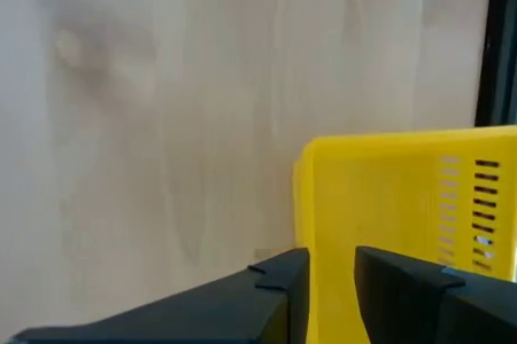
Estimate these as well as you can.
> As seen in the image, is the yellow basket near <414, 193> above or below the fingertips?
above
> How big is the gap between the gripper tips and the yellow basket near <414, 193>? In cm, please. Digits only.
15.5
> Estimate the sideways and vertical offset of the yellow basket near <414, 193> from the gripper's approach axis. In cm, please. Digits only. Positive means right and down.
(6.9, 2.3)
